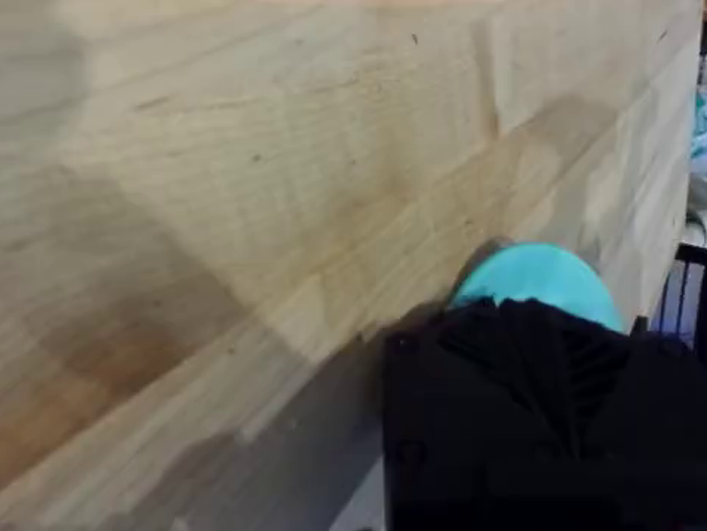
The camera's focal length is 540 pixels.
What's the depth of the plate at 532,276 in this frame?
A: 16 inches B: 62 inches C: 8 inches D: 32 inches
C
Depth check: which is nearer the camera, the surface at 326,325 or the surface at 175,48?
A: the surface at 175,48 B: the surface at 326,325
A
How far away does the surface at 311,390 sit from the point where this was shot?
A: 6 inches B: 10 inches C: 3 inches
A
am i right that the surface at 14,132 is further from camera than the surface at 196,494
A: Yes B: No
B
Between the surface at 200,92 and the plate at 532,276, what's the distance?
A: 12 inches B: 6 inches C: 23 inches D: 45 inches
B
